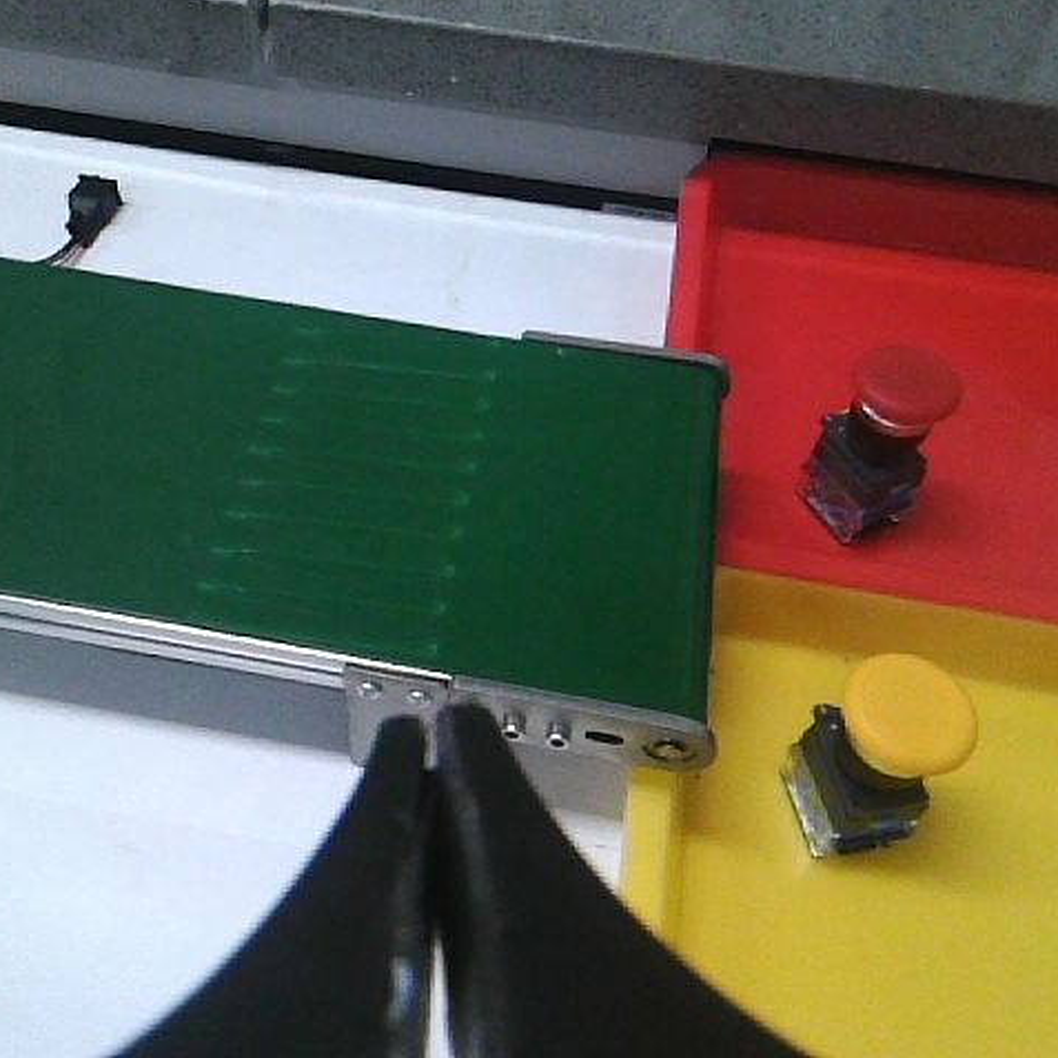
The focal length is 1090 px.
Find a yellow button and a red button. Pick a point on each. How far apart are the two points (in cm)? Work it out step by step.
Yellow button: at (912, 726), depth ~ 31.6 cm
Red button: at (908, 382), depth ~ 39.3 cm
Gap in the image plane ~ 11.2 cm
Depth gap = 39.3 - 31.6 = 7.7 cm
Total distance = sqrt(gap in the image plane**2 + depth gap**2) = sqrt(11.2**2 + 7.7**2) = 13.6 cm
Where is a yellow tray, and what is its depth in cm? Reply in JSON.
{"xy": [981, 937], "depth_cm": 35.2}
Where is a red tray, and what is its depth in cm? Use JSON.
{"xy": [815, 260], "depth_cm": 54.8}
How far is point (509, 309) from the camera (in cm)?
52.6
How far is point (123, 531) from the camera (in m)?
0.36
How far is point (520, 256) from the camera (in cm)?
55.0
